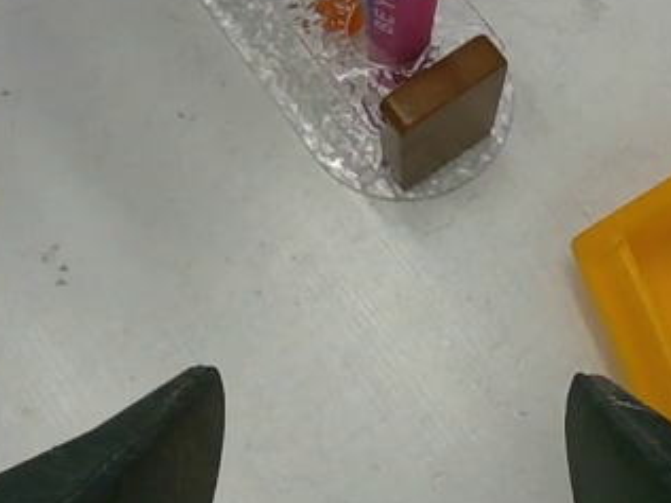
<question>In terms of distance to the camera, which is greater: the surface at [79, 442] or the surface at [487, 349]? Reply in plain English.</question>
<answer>The surface at [487, 349] is further away.</answer>
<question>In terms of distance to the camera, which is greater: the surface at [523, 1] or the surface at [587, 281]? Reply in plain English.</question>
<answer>The surface at [523, 1] is further away.</answer>
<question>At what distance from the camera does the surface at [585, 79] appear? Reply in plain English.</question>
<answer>About 45.3 centimeters.</answer>
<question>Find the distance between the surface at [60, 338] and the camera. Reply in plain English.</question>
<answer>About 43.4 centimeters.</answer>
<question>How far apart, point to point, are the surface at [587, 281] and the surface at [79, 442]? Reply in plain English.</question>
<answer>It comes to 32.8 centimeters.</answer>
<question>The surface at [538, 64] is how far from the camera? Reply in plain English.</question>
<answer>Close to 45.7 centimeters.</answer>
